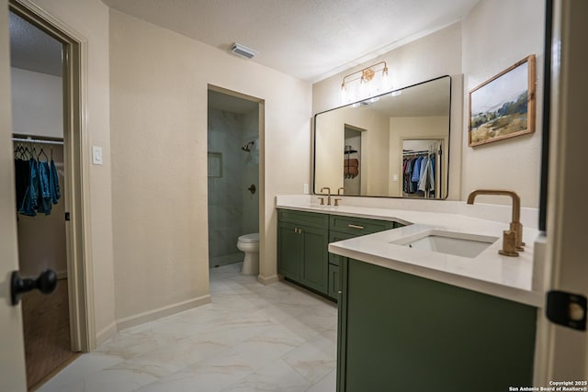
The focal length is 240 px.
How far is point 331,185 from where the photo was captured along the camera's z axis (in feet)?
9.74

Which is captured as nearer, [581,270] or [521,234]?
[581,270]

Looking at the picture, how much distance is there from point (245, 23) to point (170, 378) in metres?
2.57

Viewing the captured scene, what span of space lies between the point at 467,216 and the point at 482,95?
88 centimetres

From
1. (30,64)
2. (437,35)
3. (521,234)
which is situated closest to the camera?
(521,234)

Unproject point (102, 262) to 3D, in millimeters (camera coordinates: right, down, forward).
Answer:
(-1374, 475, 1746)

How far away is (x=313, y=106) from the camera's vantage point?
3174 mm

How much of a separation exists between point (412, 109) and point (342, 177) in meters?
0.99

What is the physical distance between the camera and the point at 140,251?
199 cm

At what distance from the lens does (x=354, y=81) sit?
2699mm

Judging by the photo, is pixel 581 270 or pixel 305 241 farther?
pixel 305 241

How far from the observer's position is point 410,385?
2.62ft

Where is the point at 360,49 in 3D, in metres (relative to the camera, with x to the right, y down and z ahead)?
(0.65, -1.43, 2.36)

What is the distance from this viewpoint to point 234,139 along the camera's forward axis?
13.1 feet

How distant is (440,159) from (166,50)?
8.29 ft

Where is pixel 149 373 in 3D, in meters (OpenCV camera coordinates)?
(-0.86, 1.06, 1.45)

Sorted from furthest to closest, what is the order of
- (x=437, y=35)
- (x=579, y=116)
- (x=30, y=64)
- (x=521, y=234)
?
(x=30, y=64) > (x=437, y=35) > (x=521, y=234) > (x=579, y=116)

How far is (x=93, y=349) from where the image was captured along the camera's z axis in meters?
1.64

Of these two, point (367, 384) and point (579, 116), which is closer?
point (579, 116)

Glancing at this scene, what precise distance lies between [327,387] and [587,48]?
1.64m

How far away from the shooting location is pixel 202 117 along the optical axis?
7.54 feet

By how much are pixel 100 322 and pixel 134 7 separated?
2.32m

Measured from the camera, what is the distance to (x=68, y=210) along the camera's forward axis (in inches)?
62.7
